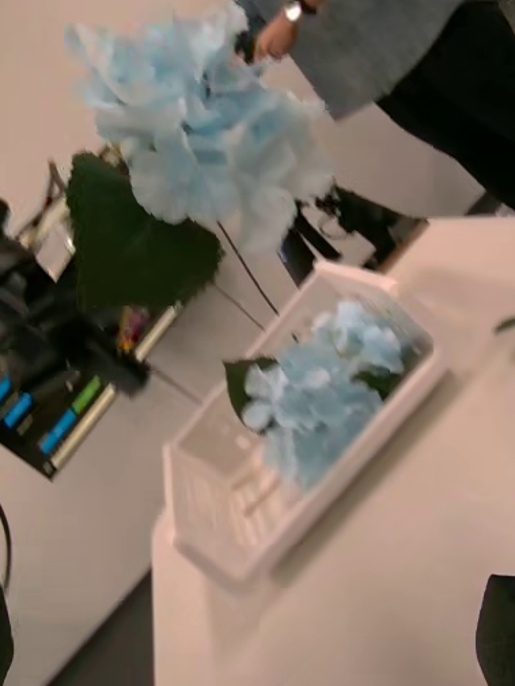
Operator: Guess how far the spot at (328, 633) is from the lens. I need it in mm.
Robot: 479
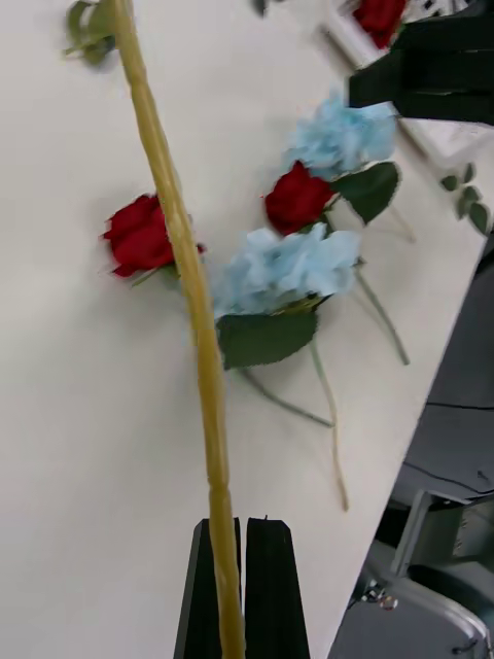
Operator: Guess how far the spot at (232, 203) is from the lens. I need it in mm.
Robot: 482
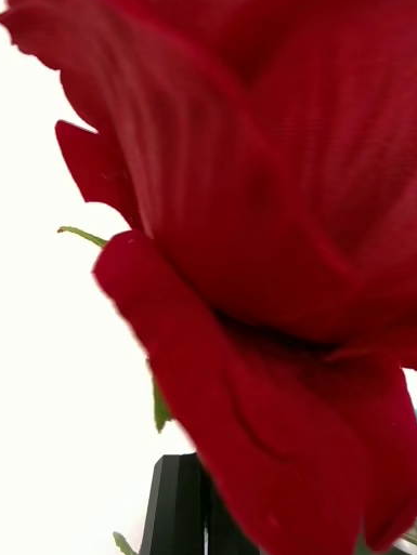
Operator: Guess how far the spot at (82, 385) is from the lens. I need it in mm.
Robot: 238
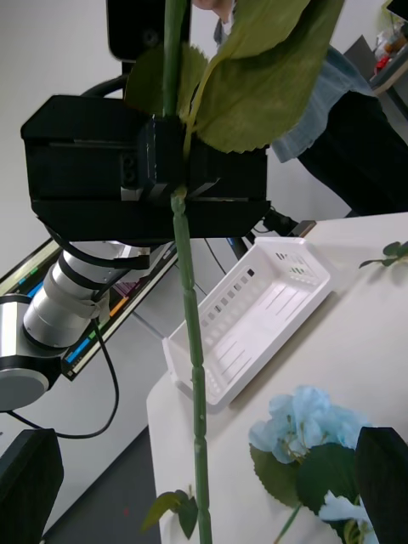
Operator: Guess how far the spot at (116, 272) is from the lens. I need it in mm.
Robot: 341
